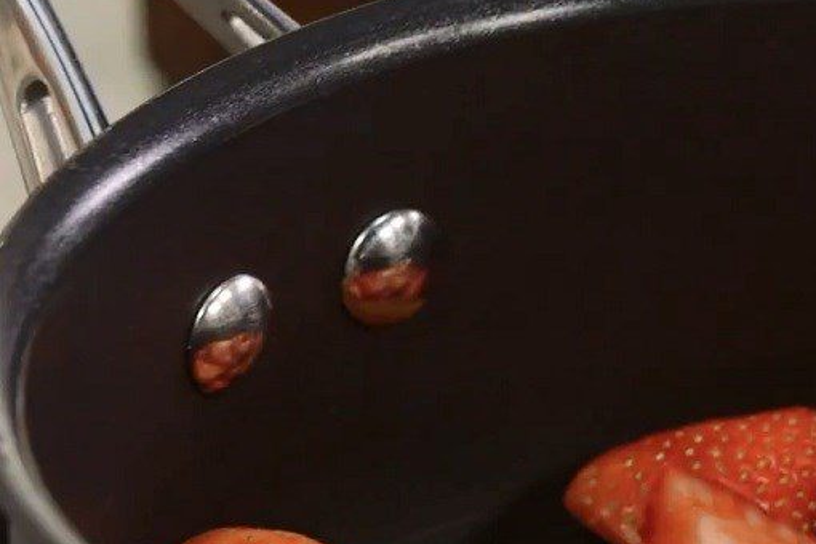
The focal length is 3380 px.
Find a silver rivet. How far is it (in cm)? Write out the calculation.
Pixel: (228, 332)
Opposite edges: (202, 391), (252, 277)
Span in the image = √((252 - 202)² + (391 - 277)²) = 124 px
Actual span ≈ 1.4 cm
Distance from the camera = focal length × actual span / span in the image = 3380 × 1.4 / 124 = 38.2 cm
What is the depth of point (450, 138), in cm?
40.6
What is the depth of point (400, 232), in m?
0.408
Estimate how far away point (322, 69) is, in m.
0.387
